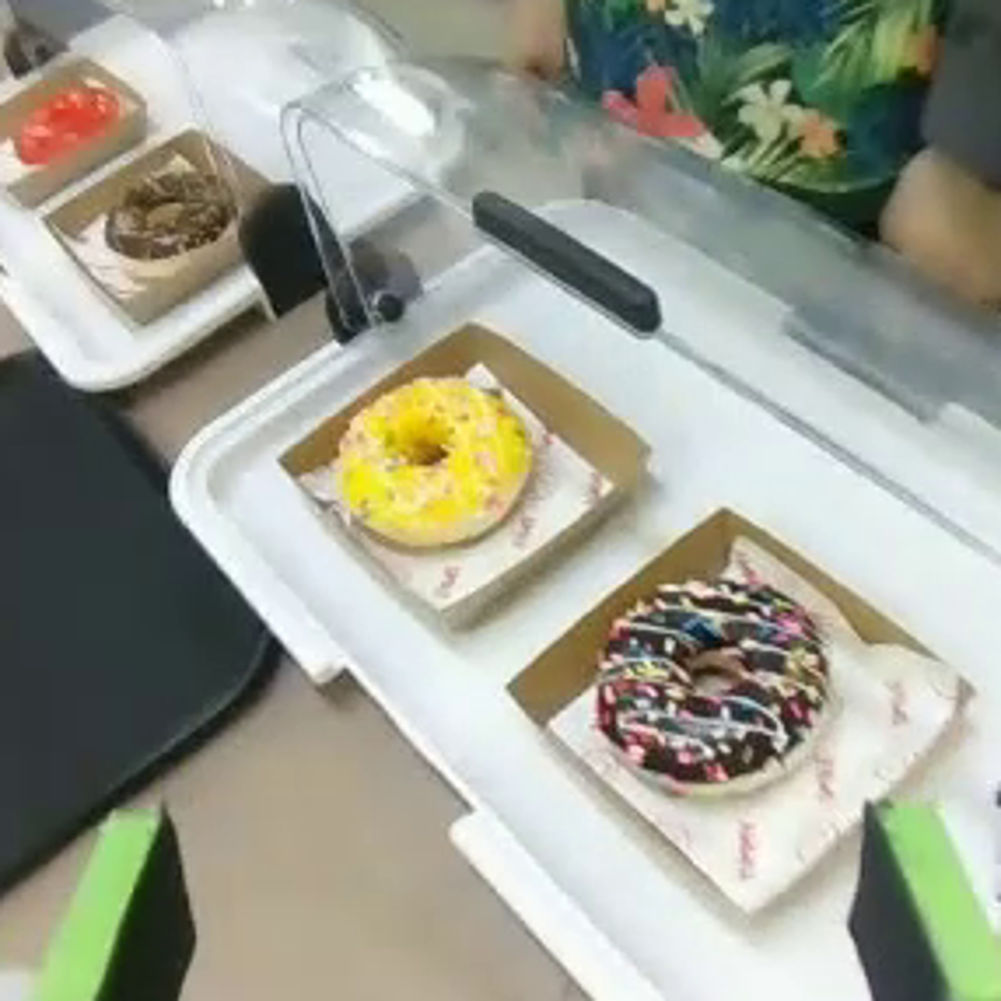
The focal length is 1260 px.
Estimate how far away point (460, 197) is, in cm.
46.9
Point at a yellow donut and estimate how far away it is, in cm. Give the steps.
Pixel: (435, 460)
Opposite edges: (341, 463), (530, 463)
Apparent span = 530 − 341 = 189 px
Physical span ≈ 9.2 cm
Distance from the camera = focal length × physical span ÷ apparent span = 1260 × 9.2 ÷ 189 = 61.3 cm
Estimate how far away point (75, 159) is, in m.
0.902
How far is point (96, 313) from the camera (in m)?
0.788
